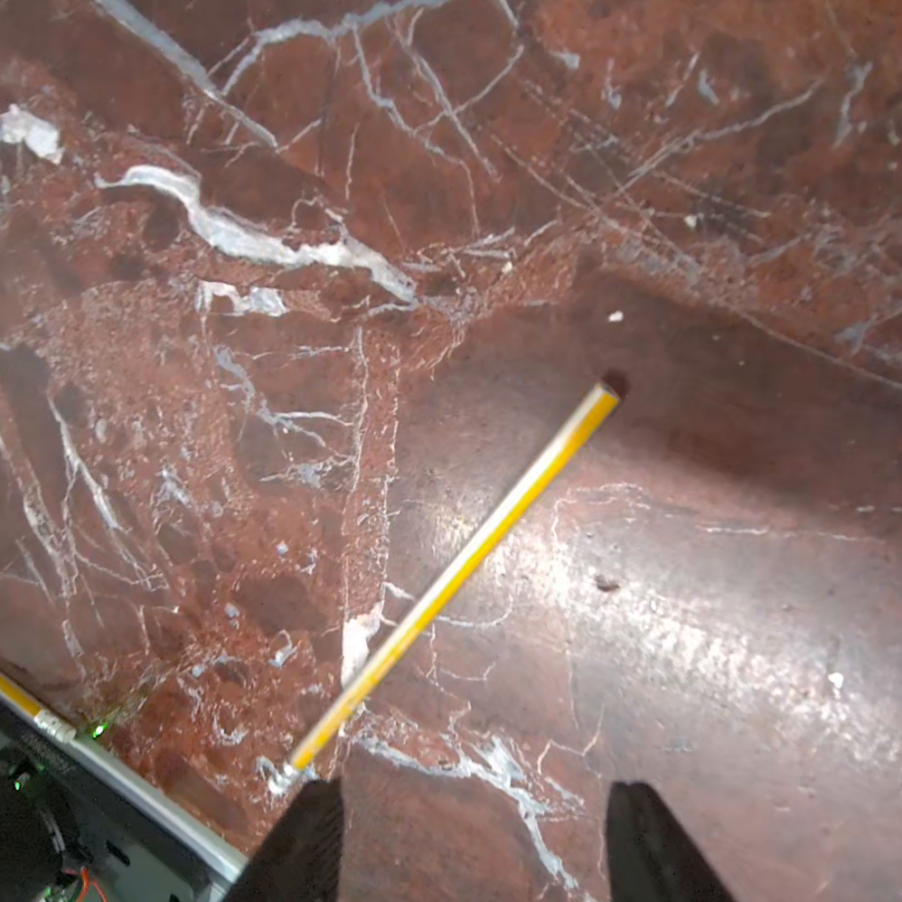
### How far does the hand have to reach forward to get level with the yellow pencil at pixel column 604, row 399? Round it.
8 centimeters.

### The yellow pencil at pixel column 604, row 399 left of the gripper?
No.

